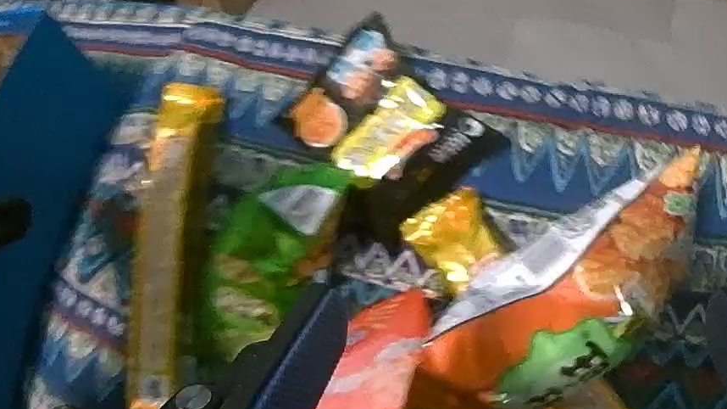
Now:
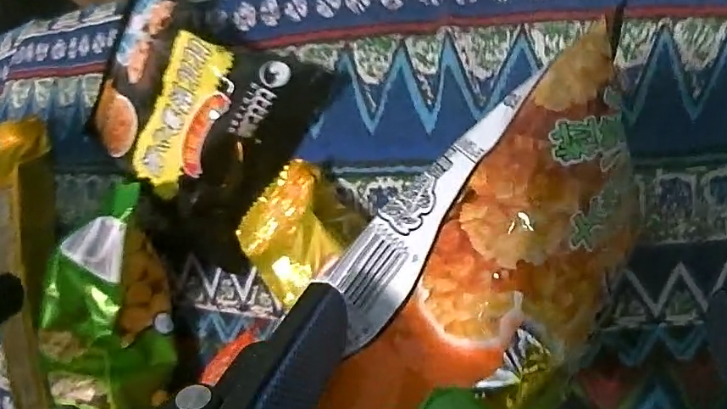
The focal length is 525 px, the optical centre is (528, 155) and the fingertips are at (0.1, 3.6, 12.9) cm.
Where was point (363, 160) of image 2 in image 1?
[506, 199]
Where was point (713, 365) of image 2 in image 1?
[715, 372]
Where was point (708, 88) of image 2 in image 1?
out of view
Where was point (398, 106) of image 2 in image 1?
[541, 170]
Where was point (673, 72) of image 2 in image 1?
[715, 186]
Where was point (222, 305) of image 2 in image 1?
[368, 276]
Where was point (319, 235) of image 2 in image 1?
[483, 237]
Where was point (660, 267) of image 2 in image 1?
[687, 304]
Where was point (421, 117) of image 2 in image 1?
[555, 181]
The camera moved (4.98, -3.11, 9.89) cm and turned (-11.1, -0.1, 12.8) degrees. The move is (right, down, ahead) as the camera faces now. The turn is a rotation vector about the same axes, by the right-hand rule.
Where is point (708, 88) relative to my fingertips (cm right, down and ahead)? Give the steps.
In image 1: out of view, so can't triangulate
Depth by eye: about 17.3 cm
Right of the camera: about 6.3 cm
Down from the camera: about -2.3 cm
From the fingertips = (right, down, depth) - fingertips = (6.3, -2.3, 17.3) - (0.1, 3.6, 12.9) = (6.2, -5.9, 4.4) cm
Would closing now pinch that exact spot? no
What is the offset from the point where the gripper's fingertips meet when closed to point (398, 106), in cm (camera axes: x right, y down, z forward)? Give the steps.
In image 1: (541, 170)
Lens distortion: small
Without the rotation = (541, 170) rotated by (11.1, 0.1, -12.8) degrees = (534, 65)
Shift in x = 534 - 398 = 136 px
Pixels from centre = 534 - 528 = 6 px
Depth = (focal length * move right - pixels from centre * move ahead) / shift = (525 * 4.98 - 6 * 9.89) / 136 = (2614.5 - 59.34) / 136 = 2555.16 / 136 = 18.8 cm
Right of the camera: about -4.8 cm
Down from the camera: about -1.8 cm
From the fingertips = (right, down, depth) - fingertips = (-4.8, -1.8, 18.8) - (0.1, 3.6, 12.9) = (-4.9, -5.4, 5.9) cm
Would closing now pinch that exact spot? no
